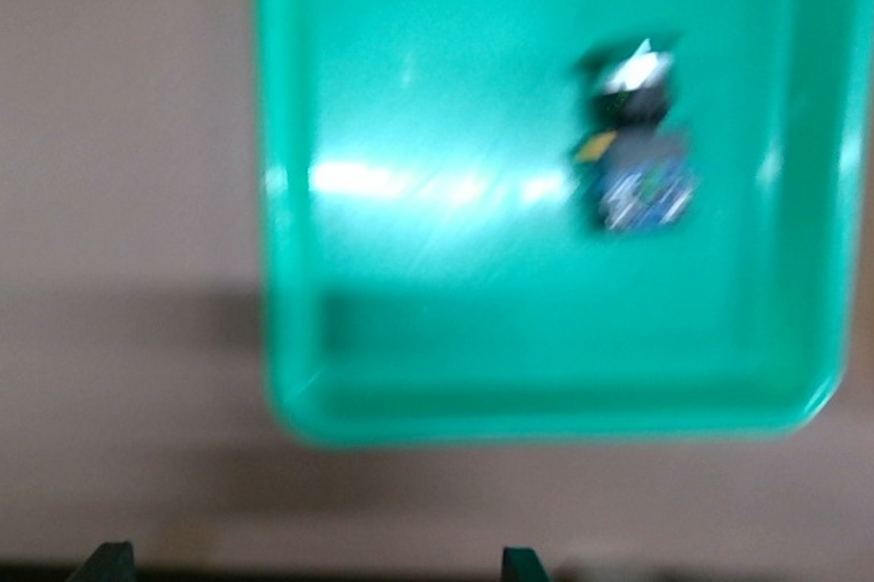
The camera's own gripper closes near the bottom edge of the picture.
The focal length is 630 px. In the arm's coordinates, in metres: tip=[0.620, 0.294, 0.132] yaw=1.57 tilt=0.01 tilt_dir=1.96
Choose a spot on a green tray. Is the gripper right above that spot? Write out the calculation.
Green tray: pixel (452, 299)
Going straight down, the gripper lands at: (335, 443)
Gap right in the picture ≈ 0.055 m
Gap up in the picture ≈ 0.061 m
Picture right, in the arm's axes = (cos(yaw), sin(yaw)) = (cos(1.57), sin(1.57)) = (0.001, 1.000)
Picture up, in the arm's axes = (-sin(yaw), cos(yaw)) = (-1.000, 0.001)
Move = gap right × picture right + gap up × picture up = 0.055 × (0.001, 1.000) + 0.061 × (-1.000, 0.001) = (-0.061, 0.055) m
Target = tip + move = (0.620, 0.294) + (-0.061, 0.055) = (0.559, 0.349) m
Distance to move = √((-0.061)² + 0.055²) = 0.082 m
Lined up (within 0.02 m)? 0.082 ≥ 0.02, so no
